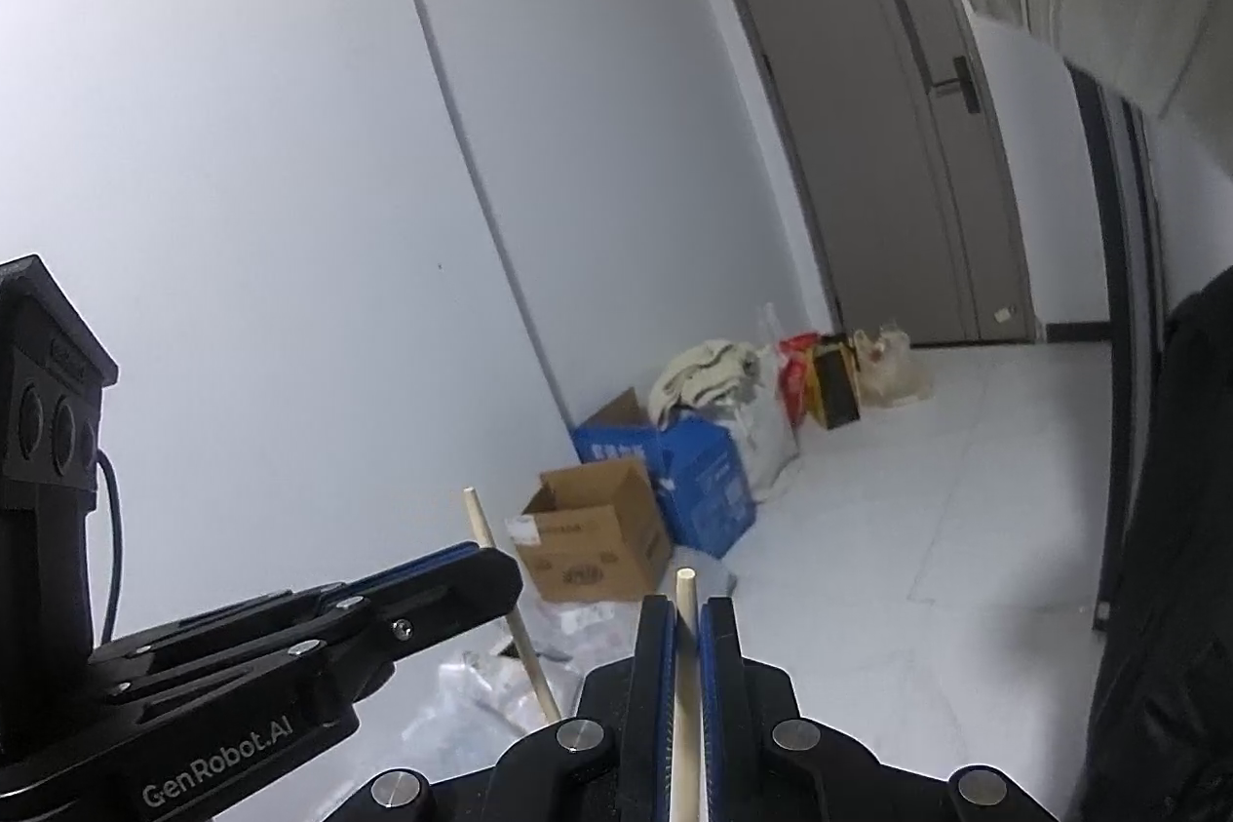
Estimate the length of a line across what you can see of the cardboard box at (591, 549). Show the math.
Physical span: about 28.6 cm
Edges: (575, 467), (602, 600)
Span in pixels = sqrt((602 - 575)^2 + (600 - 467)^2) = 136 px
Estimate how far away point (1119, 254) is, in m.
0.549
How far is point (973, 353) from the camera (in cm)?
204.1
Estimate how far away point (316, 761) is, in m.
0.829
